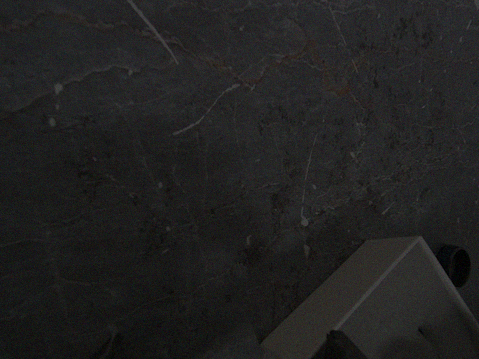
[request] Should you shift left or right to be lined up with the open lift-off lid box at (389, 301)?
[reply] right
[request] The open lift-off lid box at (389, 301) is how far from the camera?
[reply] approx. 0.103 meters
